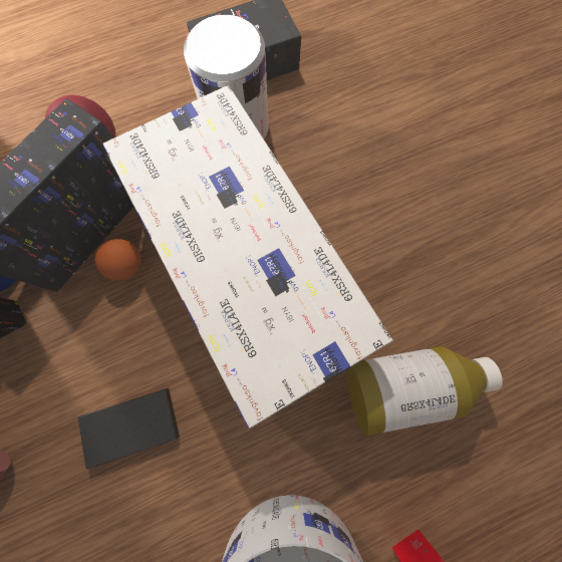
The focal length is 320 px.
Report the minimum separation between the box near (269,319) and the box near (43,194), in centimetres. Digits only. 1.0
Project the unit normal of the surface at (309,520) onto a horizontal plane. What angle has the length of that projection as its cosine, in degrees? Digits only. 1
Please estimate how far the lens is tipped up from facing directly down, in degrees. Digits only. 13
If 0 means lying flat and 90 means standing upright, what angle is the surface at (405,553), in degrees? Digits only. 90
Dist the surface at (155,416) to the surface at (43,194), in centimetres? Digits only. 22.0
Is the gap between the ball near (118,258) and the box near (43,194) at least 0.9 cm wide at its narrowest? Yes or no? Yes
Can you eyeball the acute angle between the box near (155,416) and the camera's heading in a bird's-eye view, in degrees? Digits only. 72
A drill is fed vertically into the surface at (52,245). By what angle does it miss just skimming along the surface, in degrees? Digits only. 0
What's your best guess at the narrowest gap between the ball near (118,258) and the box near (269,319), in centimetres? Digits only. 3.2
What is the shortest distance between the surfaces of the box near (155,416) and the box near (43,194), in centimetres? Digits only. 13.2
